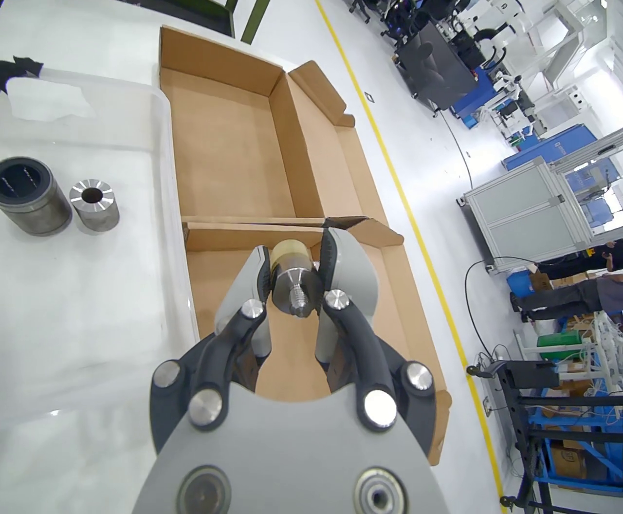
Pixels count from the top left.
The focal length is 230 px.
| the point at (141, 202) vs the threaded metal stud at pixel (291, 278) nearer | the threaded metal stud at pixel (291, 278) |
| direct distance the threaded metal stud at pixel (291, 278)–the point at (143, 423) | 26.5 cm |
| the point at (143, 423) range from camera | 23.3 cm |
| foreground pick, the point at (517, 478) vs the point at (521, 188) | the point at (517, 478) |
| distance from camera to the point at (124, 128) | 28.1 cm |
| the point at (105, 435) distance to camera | 21.3 cm |
